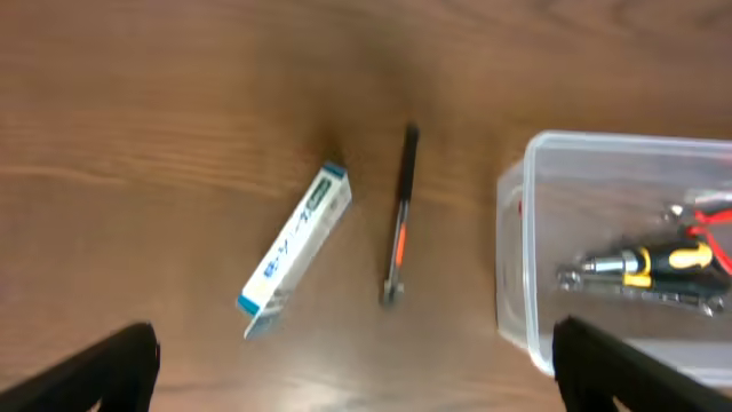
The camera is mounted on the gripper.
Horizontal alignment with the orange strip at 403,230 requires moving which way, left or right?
Right

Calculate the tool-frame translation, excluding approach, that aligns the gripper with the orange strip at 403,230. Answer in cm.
Right: 3.4 cm; down: 11.1 cm

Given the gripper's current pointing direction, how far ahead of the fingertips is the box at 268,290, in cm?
Roughly 15.6 cm

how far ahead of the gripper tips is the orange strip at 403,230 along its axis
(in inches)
Roughly 9.8 in

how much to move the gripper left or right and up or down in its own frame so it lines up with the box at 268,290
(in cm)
Left: 7.7 cm; down: 11.0 cm

